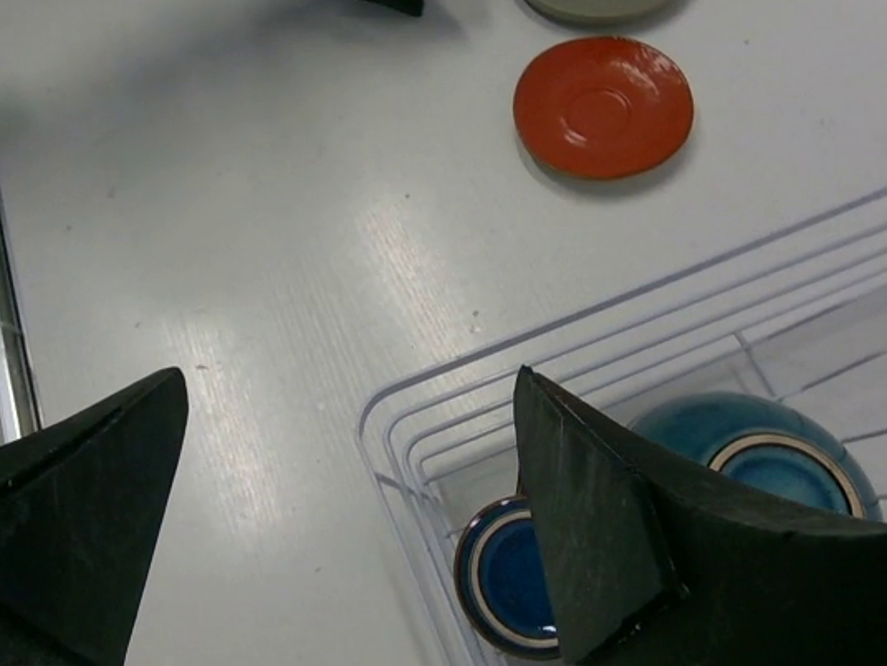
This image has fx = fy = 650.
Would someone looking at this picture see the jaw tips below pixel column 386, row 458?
no

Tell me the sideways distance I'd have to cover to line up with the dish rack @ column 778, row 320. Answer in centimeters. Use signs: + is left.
-24.6

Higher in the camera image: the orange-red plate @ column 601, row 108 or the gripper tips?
the orange-red plate @ column 601, row 108

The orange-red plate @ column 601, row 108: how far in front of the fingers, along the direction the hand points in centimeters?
31.1

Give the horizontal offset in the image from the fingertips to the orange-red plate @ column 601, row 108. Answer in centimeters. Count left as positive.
-16.2

